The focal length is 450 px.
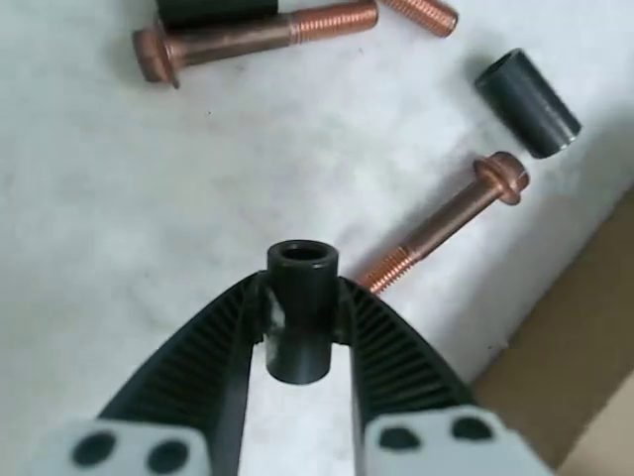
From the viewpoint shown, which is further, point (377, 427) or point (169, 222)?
point (169, 222)

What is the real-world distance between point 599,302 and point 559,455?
5.9 cm

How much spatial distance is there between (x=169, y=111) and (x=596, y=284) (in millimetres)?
169

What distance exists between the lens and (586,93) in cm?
17.9

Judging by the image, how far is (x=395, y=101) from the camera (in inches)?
6.59

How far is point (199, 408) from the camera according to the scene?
8.7 cm

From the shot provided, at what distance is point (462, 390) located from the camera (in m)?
0.092

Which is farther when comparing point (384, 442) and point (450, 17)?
point (450, 17)

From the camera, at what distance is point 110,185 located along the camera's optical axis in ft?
0.511

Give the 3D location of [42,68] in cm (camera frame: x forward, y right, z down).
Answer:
(14.9, -9.5, -5.6)

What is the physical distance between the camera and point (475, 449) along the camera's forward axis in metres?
0.075

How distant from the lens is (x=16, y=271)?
15.2 cm

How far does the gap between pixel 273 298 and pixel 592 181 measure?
0.145 m

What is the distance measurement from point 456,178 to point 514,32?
6.0 cm

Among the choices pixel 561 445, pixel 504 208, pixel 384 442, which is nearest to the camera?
pixel 384 442

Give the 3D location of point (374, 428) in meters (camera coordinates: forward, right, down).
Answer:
(0.079, 0.009, 0.034)

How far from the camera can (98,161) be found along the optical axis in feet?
0.507

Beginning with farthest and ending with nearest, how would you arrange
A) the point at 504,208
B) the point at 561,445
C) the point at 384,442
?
1. the point at 504,208
2. the point at 561,445
3. the point at 384,442

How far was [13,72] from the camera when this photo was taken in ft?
0.485

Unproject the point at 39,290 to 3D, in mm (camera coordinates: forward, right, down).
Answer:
(153, -98, 18)

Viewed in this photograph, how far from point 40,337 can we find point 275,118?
4.37 inches

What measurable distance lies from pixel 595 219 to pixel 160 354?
0.576 ft

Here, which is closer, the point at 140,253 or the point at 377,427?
the point at 377,427
